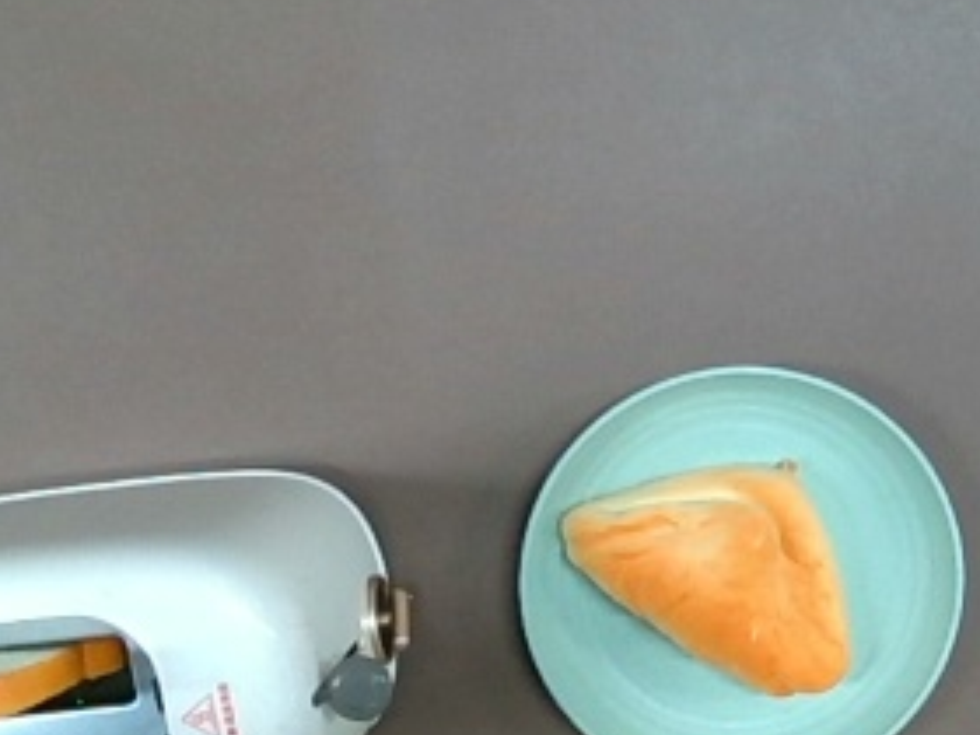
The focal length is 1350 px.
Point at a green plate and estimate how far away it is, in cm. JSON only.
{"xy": [901, 505], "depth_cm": 61.1}
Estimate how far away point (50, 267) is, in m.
0.61
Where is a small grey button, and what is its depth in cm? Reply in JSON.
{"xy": [348, 691], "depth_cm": 49.2}
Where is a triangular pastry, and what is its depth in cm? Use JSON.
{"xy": [715, 579], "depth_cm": 58.2}
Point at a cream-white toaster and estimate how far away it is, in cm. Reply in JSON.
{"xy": [236, 579], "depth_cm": 48.0}
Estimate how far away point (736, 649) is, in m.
0.59
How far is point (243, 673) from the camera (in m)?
0.47
